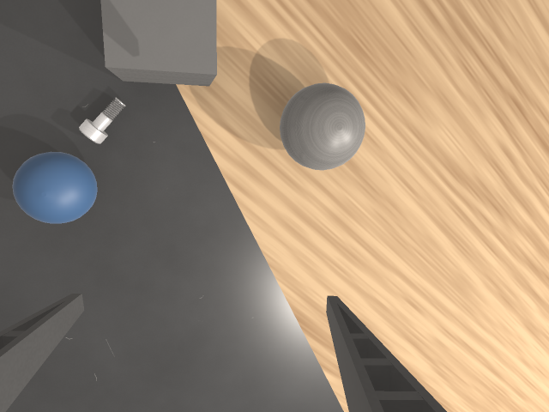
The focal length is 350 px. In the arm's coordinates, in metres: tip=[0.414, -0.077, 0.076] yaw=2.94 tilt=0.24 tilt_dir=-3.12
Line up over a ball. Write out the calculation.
Ball: pixel (55, 187)
Where the gripper would land: (192, 203)
Offset right in the picture ≈ -0.074 m
Offset up in the picture ≈ 0.021 m
Picture right, in the arm's axes = (cos(yaw), sin(yaw)) = (cos(2.94), sin(2.94)) = (-0.980, 0.200)
Picture up, in the arm's axes = (-sin(yaw), cos(yaw)) = (-0.200, -0.980)
Move = offset right × picture right + offset up × picture up = -0.074 × (-0.980, 0.200) + 0.021 × (-0.200, -0.980) = (0.068, -0.035) m
Target = tip + move = (0.414, -0.077) + (0.068, -0.035) = (0.482, -0.112) m
Length of the move = √(0.068² + (-0.035)²) = 0.076 m
Lined up before moving (within 0.02 m)? 0.076 ≥ 0.02, so no
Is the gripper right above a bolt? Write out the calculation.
Bolt: pixel (101, 122)
Where the gripper would land: (192, 203)
Offset right in the picture ≈ -0.053 m
Offset up in the picture ≈ 0.056 m
Picture right, in the arm's axes = (cos(yaw), sin(yaw)) = (cos(2.94), sin(2.94)) = (-0.980, 0.200)
Picture up, in the arm's axes = (-sin(yaw), cos(yaw)) = (-0.200, -0.980)
Move = offset right × picture right + offset up × picture up = -0.053 × (-0.980, 0.200) + 0.056 × (-0.200, -0.980) = (0.041, -0.065) m
Target = tip + move = (0.414, -0.077) + (0.041, -0.065) = (0.455, -0.142) m
Length of the move = √(0.041² + (-0.065)²) = 0.077 m
Lined up (within 0.02 m)? 0.077 ≥ 0.02, so no
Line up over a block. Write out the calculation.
Block: pixel (160, 40)
Where the gripper would land: (192, 203)
Offset right in the picture ≈ -0.015 m
Offset up in the picture ≈ 0.096 m
Picture right, in the arm's axes = (cos(yaw), sin(yaw)) = (cos(2.94), sin(2.94)) = (-0.980, 0.200)
Picture up, in the arm's axes = (-sin(yaw), cos(yaw)) = (-0.200, -0.980)
Move = offset right × picture right + offset up × picture up = -0.015 × (-0.980, 0.200) + 0.096 × (-0.200, -0.980) = (-0.005, -0.097) m
Target = tip + move = (0.414, -0.077) + (-0.005, -0.097) = (0.409, -0.174) m
Length of the move = √((-0.005)² + (-0.097)²) = 0.097 m
Lined up before moving (within 0.02 m)? 0.097 ≥ 0.02, so no
